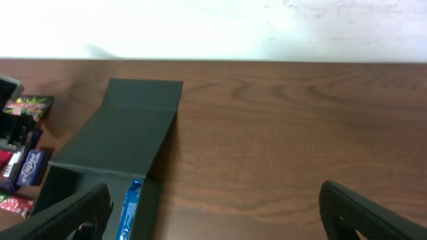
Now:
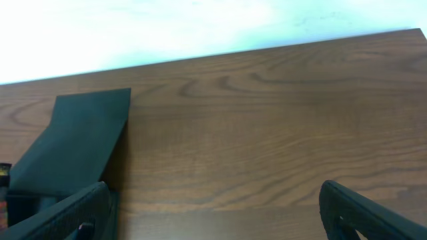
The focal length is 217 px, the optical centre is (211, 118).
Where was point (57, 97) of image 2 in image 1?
[111, 79]
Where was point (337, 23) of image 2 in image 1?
[413, 46]
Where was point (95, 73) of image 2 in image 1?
[149, 61]
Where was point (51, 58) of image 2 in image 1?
[111, 41]
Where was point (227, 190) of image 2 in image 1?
[270, 201]
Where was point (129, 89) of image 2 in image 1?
[181, 82]
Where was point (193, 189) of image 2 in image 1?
[236, 193]
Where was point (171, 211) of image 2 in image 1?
[211, 212]
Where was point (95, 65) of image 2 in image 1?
[150, 53]
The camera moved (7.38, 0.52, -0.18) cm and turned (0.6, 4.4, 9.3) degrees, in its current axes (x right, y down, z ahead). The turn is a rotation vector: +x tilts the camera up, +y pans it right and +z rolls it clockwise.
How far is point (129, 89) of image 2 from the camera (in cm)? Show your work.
Match in image 1: (181, 82)
Lens distortion: small
With the camera's turn undone = (181, 82) rotated by (-0.6, -4.4, -9.3) degrees = (159, 91)
Shift in x = 159 - 129 = 30 px
Pixels from centre = 159 - 211 = -52 px
Depth = (focal length * move right - pixels from centre * move ahead) / shift = (217 * 7.38 - (-52) * (-0.18)) / 30 = (1601.46 - 9.36) / 30 = 1592.1 / 30 = 53.1 cm
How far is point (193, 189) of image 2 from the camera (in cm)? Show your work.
Match in image 1: (236, 193)
Lens distortion: small
With the camera's turn undone = (236, 193) rotated by (-0.6, -4.4, -9.3) degrees = (231, 191)
Shift in x = 231 - 193 = 38 px
Pixels from centre = 231 - 211 = 20 px
Depth = (focal length * move right - pixels from centre * move ahead) / shift = (217 * 7.38 - 20 * (-0.18)) / 38 = (1601.46 - (-3.6)) / 38 = 1605.06 / 38 = 42.2 cm
